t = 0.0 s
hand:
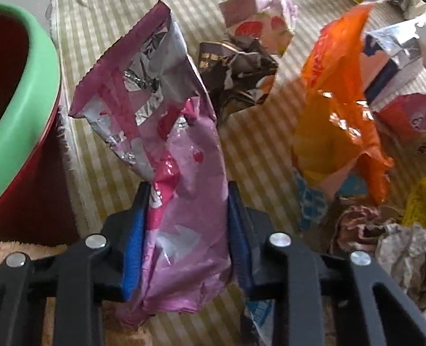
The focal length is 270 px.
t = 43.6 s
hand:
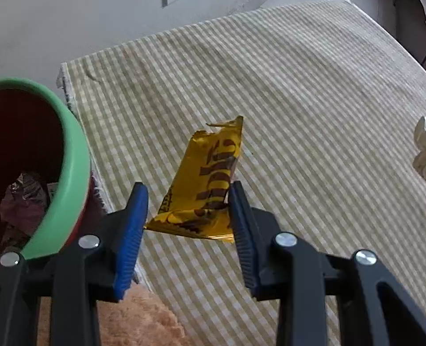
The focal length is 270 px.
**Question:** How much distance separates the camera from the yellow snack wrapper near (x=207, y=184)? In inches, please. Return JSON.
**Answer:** {"value_in": 5.1}

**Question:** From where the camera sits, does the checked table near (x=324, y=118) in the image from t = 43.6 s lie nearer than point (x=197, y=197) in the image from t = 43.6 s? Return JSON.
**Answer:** {"value": false}

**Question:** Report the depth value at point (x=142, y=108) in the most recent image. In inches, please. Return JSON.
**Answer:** {"value_in": 10.4}

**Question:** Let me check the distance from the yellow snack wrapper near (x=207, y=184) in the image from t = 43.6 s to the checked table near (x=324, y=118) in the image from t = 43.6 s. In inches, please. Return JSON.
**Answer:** {"value_in": 8.3}

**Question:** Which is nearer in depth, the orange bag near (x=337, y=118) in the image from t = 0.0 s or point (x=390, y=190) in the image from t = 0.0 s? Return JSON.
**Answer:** {"value": "orange bag near (x=337, y=118) in the image from t = 0.0 s"}

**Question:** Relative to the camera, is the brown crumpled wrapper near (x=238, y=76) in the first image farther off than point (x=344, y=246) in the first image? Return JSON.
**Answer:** {"value": true}

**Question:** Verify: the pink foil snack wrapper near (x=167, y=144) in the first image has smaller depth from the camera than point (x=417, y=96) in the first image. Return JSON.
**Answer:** {"value": true}

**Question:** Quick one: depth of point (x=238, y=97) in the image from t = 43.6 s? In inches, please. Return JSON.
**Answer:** {"value_in": 11.2}

